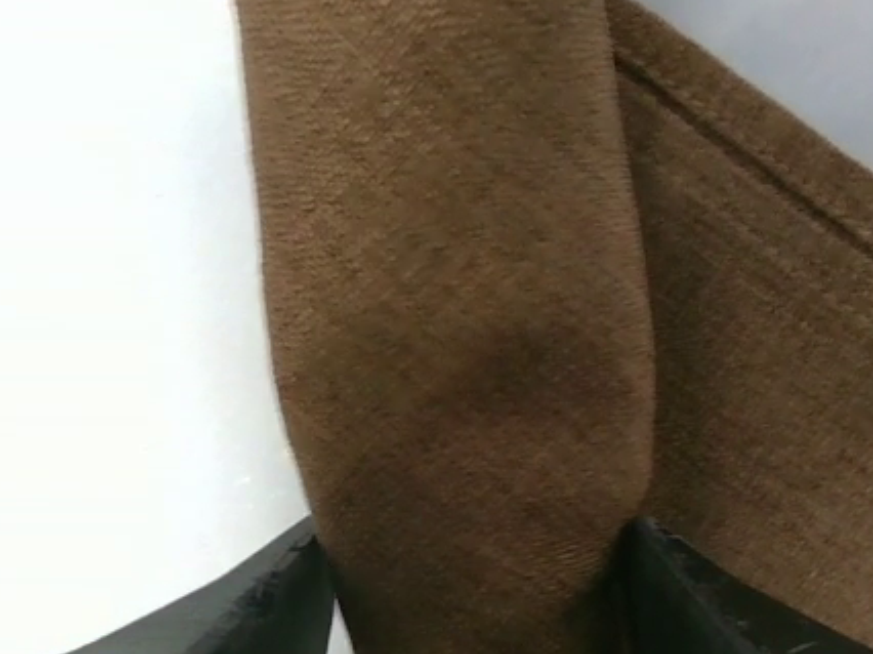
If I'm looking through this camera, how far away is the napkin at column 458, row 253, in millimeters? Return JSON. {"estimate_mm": 122}
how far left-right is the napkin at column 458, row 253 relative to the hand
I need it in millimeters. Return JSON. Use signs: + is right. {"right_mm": -2}
